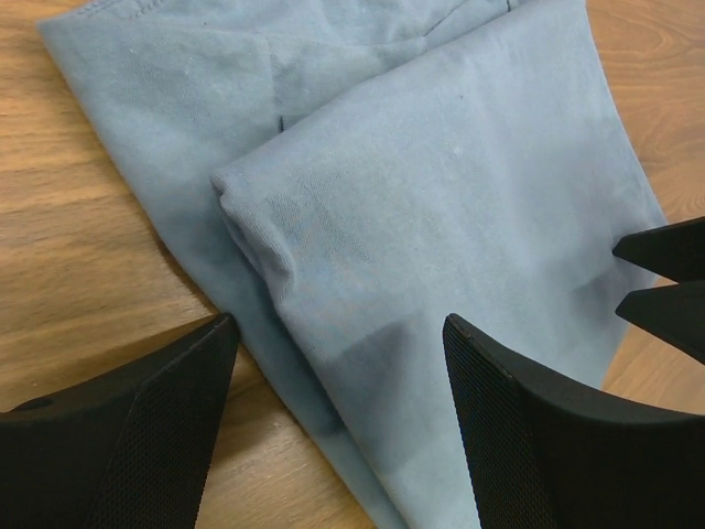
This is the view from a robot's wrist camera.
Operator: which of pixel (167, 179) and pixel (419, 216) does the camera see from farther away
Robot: pixel (419, 216)
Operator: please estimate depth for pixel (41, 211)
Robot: approx. 5 inches
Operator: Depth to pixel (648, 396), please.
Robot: approx. 13 inches
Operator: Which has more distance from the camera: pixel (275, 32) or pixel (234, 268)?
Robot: pixel (275, 32)
